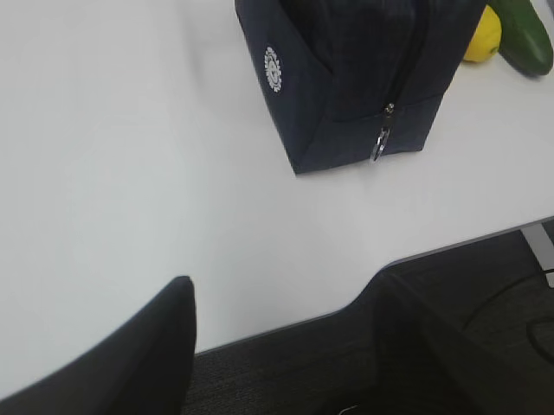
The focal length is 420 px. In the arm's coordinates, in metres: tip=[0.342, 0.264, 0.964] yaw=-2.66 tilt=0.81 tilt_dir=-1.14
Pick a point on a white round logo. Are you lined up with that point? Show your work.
White round logo: pixel (273, 73)
Going straight down, the gripper lands at: (256, 383)
Error right in the picture ≈ 0.001 m
Error up in the picture ≈ 0.205 m
Picture right, in the arm's axes = (cos(yaw), sin(yaw)) = (cos(-2.66), sin(-2.66)) = (-0.886, -0.463)
Picture up, in the arm's axes = (-sin(yaw), cos(yaw)) = (0.463, -0.886)
Move = error right · picture right + error up · picture up = 0.001 · (-0.886, -0.463) + 0.205 · (0.463, -0.886) = (0.094, -0.182) m
Goal = tip + move = (0.342, 0.264) + (0.094, -0.182) = (0.436, 0.082) m
Distance to move = √(0.094² + (-0.182)²) = 0.205 m
Lined up (within 0.02 m)? 0.205 ≥ 0.02, so no
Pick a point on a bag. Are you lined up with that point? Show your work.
Bag: pixel (355, 73)
Going straight down, the gripper lands at: (256, 383)
Error right in the picture ≈ 0.046 m
Error up in the picture ≈ 0.149 m
Picture right, in the arm's axes = (cos(yaw), sin(yaw)) = (cos(-2.66), sin(-2.66)) = (-0.886, -0.463)
Picture up, in the arm's axes = (-sin(yaw), cos(yaw)) = (0.463, -0.886)
Move = error right · picture right + error up · picture up = 0.046 · (-0.886, -0.463) + 0.149 · (0.463, -0.886) = (0.028, -0.153) m
Goal = tip + move = (0.342, 0.264) + (0.028, -0.153) = (0.370, 0.111) m
Distance to move = √(0.028² + (-0.153)²) = 0.156 m
Lined up (within 0.02 m)? 0.156 ≥ 0.02, so no
